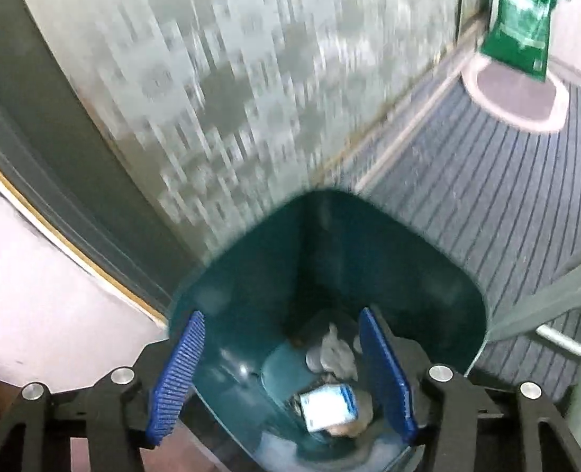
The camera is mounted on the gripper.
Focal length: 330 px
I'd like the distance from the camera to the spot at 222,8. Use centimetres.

The depth is 22.4 cm.

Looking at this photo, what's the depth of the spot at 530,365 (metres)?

I'd say 0.416 m.

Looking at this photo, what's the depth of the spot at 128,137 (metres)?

Its depth is about 0.231 m.

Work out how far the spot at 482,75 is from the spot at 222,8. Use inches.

They're about 38.3 in apart.

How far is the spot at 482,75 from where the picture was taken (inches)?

Close to 32.7 in.

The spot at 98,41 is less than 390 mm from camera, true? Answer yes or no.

Yes

